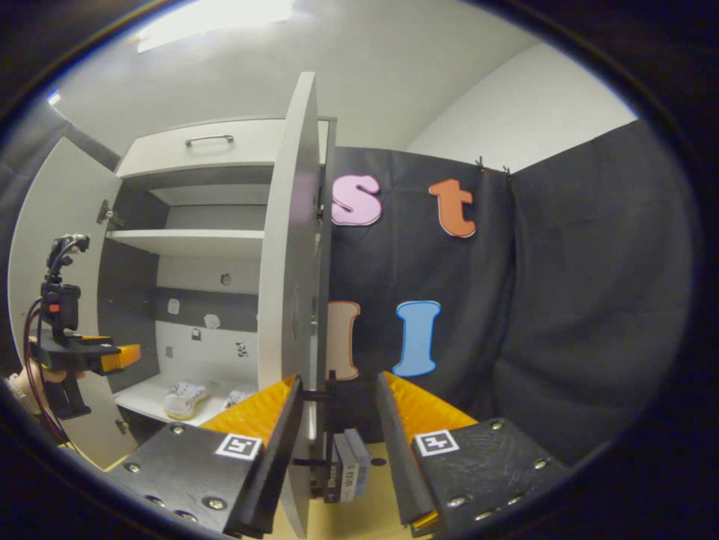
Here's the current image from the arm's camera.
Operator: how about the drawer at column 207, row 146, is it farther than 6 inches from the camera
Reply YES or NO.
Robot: YES
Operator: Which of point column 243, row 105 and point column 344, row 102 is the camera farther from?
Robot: point column 344, row 102
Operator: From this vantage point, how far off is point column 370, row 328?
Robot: 30.7 inches
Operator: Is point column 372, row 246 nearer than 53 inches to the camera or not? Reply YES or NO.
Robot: YES
